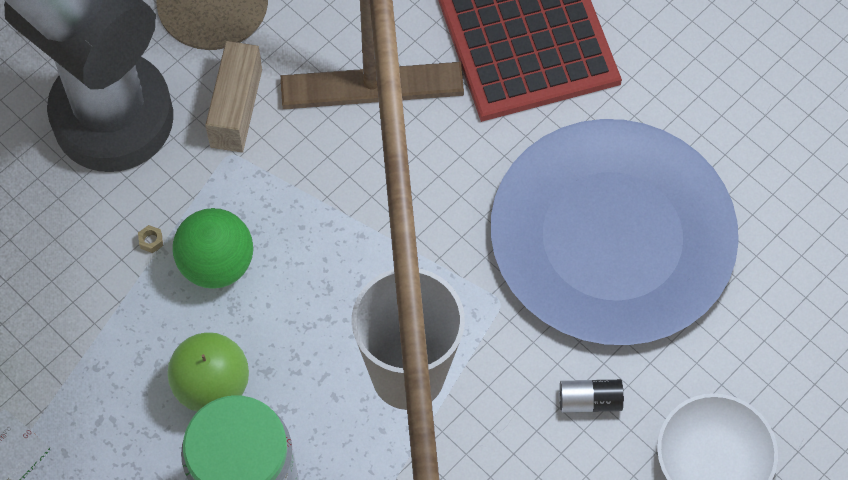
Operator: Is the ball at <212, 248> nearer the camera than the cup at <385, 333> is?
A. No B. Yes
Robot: A. No
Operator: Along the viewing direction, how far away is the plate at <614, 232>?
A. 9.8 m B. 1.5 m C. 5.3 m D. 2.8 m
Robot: B. 1.5 m
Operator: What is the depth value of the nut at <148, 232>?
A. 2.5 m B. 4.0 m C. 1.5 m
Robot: C. 1.5 m
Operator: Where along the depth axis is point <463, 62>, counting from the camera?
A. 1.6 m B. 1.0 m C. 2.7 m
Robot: A. 1.6 m
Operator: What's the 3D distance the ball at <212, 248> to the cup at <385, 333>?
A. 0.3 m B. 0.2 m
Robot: A. 0.3 m
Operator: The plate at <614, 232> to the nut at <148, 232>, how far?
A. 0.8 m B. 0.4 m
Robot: B. 0.4 m
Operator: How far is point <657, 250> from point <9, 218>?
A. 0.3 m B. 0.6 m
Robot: B. 0.6 m
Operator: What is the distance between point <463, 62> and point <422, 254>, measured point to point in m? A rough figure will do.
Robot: 0.2 m
